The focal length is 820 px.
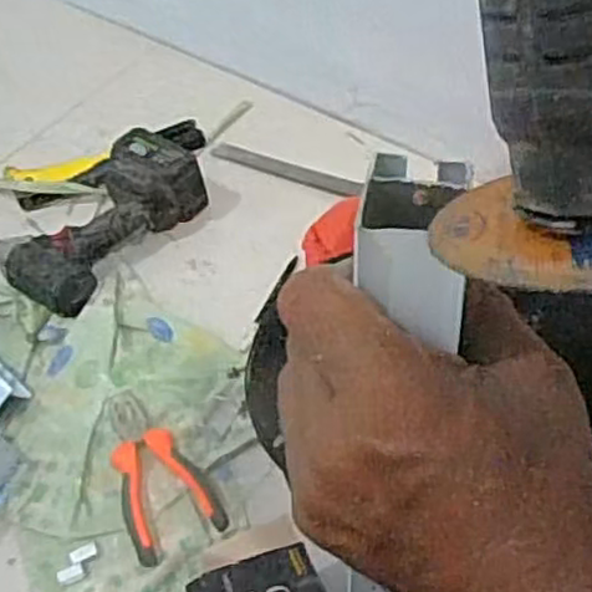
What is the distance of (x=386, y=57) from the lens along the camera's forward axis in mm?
1065

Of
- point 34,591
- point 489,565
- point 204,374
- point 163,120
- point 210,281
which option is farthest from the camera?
point 163,120

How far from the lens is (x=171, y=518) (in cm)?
78.2

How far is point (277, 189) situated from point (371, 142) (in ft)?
0.479

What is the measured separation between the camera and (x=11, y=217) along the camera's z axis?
110.8 cm

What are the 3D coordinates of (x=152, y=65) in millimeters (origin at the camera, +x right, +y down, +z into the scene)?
(-208, -334, 1286)

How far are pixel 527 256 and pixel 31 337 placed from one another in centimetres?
80.6

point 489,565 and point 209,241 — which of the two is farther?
point 209,241

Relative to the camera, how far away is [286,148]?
3.703ft

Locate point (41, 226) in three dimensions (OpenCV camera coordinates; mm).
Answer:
(-321, -84, 1097)

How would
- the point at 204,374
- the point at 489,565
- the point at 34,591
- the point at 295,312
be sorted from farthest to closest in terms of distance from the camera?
the point at 204,374 > the point at 34,591 > the point at 295,312 > the point at 489,565

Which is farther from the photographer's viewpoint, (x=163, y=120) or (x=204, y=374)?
(x=163, y=120)

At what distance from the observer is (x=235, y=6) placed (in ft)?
3.733

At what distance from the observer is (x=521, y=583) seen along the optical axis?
231 millimetres

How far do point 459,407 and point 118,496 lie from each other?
628 mm

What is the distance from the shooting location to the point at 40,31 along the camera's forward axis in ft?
4.466

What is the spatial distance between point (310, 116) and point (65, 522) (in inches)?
25.09

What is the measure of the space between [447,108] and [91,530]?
670 mm

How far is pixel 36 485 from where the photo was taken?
81.8cm

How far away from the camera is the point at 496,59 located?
0.655 ft

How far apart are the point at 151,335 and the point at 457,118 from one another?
1.563 ft

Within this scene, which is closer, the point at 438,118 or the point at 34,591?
the point at 34,591

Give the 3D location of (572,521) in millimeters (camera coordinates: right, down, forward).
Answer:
(82, 66, 231)
